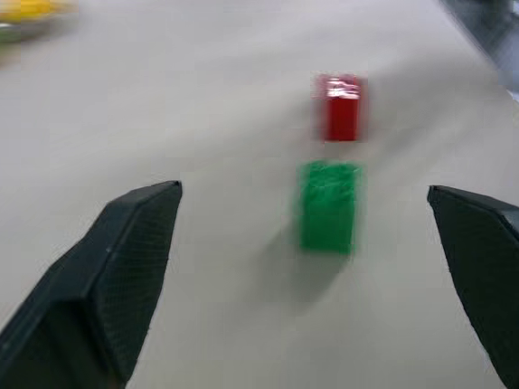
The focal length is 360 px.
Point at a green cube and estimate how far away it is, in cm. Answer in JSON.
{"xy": [328, 199], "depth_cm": 16.5}
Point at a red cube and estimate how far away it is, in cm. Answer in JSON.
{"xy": [342, 92], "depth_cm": 24.3}
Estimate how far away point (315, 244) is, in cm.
18.1
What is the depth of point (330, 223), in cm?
17.1
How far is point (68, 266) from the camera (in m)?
0.06
